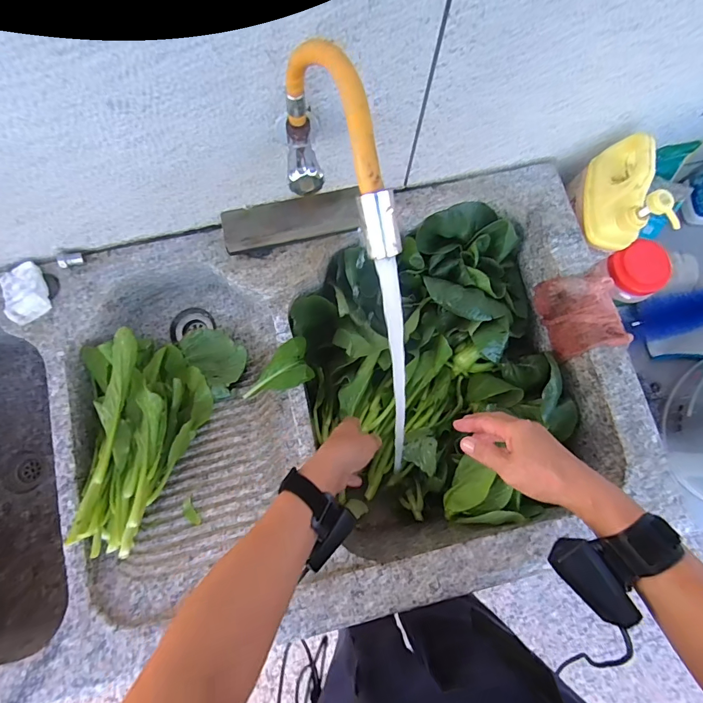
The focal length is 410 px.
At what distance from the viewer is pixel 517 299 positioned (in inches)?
25.96

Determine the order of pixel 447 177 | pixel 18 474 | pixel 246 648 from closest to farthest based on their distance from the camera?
pixel 246 648 → pixel 447 177 → pixel 18 474

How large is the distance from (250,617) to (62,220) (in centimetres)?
48.9

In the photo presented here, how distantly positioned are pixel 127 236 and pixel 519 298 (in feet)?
1.933

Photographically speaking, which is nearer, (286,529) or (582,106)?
(286,529)

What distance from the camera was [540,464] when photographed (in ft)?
1.238

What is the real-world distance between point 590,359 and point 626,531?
27.6 centimetres

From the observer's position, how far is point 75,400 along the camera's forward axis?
534mm

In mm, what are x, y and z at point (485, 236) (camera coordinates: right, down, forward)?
(208, -179, 633)

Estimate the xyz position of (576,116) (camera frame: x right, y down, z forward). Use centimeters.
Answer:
(28.9, -30.2, 52.5)

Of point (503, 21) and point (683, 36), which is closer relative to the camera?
point (503, 21)

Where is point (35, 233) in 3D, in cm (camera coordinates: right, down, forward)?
(-39.1, -14.6, 50.5)

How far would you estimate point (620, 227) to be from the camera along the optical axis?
548mm

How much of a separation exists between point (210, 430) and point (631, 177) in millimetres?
679

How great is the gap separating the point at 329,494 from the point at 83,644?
34.4 centimetres

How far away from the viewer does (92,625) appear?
1.533ft

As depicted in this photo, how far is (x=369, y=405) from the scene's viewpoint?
2.031 ft

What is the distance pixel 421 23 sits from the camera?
1.177ft

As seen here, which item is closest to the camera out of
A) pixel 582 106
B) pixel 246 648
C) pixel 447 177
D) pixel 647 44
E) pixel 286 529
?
pixel 246 648

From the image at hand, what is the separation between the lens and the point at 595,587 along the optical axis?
332 millimetres

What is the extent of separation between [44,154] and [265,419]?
38.7 centimetres

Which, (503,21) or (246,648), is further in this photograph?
(503,21)

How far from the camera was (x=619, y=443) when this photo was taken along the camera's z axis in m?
0.530
